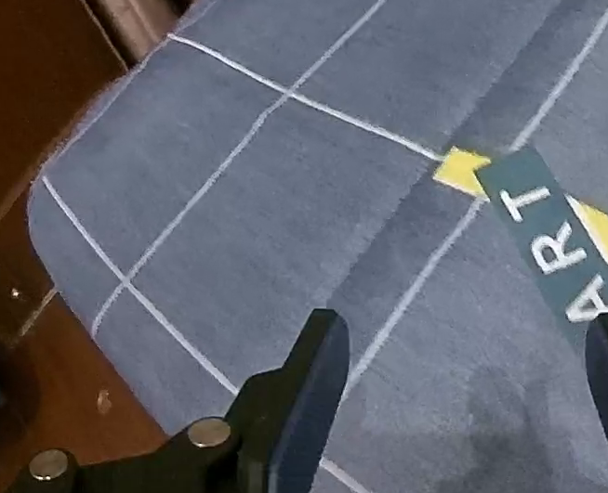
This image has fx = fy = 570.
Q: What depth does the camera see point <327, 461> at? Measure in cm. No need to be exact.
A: 19
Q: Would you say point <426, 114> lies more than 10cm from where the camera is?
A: yep
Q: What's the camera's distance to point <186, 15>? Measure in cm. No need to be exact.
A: 36
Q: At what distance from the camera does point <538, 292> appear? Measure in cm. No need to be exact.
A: 19
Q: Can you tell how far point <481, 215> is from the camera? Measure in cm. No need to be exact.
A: 21
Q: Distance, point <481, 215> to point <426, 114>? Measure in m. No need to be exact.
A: 0.06
